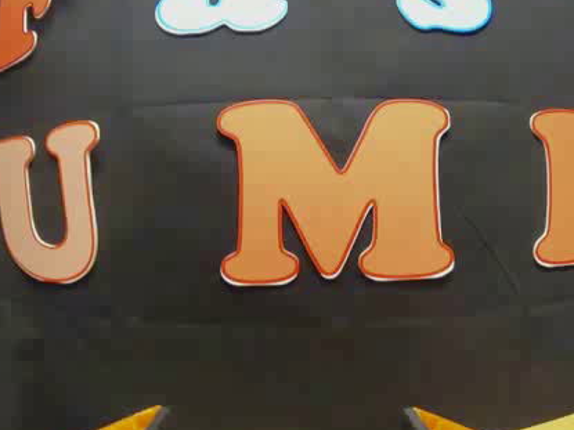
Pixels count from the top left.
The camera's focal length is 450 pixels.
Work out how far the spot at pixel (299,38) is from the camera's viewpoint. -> Close to 68.7 cm.
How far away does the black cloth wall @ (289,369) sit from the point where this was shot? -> I'd say 70.3 cm.
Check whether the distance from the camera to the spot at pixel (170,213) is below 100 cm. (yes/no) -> yes
